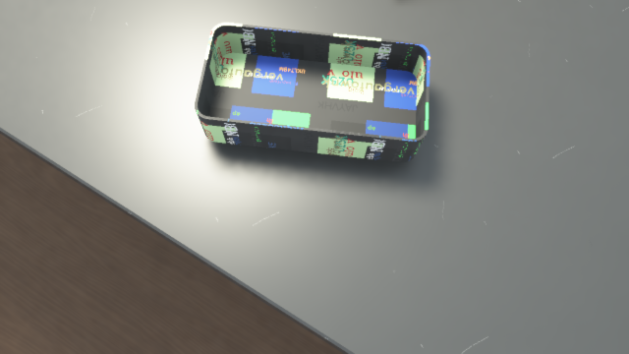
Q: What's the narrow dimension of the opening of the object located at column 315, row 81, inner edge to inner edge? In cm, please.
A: 8.0
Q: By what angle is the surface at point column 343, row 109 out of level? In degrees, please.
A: 0
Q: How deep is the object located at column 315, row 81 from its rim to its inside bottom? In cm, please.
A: 3.5
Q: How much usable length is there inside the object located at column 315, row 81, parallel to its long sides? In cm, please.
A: 16.2
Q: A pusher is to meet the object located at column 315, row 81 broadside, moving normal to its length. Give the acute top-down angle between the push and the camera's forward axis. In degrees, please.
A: 6
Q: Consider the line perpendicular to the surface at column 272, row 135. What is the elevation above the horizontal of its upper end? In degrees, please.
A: 0
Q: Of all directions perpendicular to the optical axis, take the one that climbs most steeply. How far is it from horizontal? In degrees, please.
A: 22
